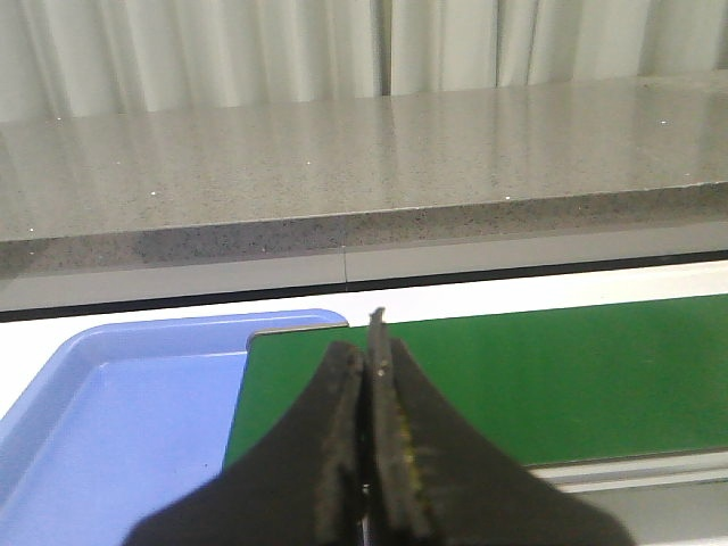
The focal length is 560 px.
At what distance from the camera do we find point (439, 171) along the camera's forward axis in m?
0.69

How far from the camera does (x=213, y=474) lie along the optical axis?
385 millimetres

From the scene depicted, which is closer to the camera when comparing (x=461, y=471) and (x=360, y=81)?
(x=461, y=471)

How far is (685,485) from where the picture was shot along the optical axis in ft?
1.03

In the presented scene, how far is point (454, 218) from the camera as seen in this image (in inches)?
23.20

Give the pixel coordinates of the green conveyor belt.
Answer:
[547, 375]

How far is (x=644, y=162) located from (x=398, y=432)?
2.185ft

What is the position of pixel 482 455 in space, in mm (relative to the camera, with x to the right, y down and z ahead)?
(15, 27, 73)

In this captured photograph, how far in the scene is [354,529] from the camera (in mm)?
79

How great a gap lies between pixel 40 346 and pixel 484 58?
966 millimetres

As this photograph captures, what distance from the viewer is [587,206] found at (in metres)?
0.59

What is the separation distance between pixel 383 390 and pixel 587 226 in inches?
22.28

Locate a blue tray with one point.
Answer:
(114, 341)

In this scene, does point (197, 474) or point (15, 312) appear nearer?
point (197, 474)

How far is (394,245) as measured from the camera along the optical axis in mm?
601

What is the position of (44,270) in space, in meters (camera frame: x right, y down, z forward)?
(-0.330, 0.023, 0.581)

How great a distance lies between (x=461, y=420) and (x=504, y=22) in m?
1.20

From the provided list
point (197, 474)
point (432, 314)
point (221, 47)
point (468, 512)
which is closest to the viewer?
point (468, 512)

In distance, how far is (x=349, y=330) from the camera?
429 millimetres
